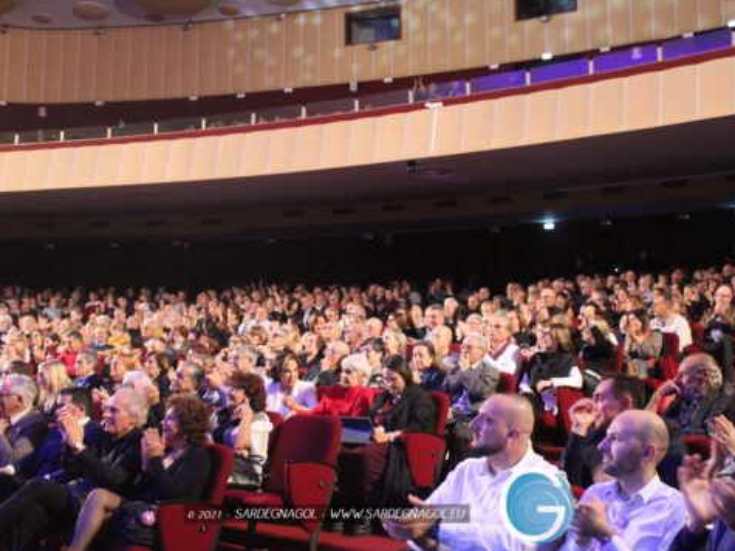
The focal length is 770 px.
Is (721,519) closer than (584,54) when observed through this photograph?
Yes

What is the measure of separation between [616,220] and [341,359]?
647cm

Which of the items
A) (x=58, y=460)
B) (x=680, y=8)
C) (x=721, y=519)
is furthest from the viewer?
(x=680, y=8)

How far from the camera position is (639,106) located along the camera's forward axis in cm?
637

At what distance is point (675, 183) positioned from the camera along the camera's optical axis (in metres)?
8.99

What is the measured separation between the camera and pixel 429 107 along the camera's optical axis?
7483 mm

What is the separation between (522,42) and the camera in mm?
10059

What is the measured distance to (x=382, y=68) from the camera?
10709mm

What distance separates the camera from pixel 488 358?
401 cm

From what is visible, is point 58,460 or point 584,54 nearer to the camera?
point 58,460

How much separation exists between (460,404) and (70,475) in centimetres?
170

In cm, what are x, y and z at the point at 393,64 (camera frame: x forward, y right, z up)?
(1065, 36, 292)

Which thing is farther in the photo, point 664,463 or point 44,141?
point 44,141

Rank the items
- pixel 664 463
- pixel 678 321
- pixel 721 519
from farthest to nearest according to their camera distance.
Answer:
pixel 678 321 > pixel 664 463 > pixel 721 519

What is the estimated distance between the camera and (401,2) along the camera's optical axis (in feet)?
34.9

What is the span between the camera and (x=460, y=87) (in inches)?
291

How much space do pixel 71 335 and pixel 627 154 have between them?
522cm

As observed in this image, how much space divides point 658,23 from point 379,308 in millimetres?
5066

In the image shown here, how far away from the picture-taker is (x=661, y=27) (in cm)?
924

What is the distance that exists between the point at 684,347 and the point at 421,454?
1895mm

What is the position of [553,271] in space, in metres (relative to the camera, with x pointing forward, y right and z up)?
(10.08, 2.41, 0.05)

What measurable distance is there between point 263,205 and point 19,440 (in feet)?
26.1

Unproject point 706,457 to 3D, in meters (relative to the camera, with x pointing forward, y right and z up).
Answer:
(2.20, 0.96, -0.51)
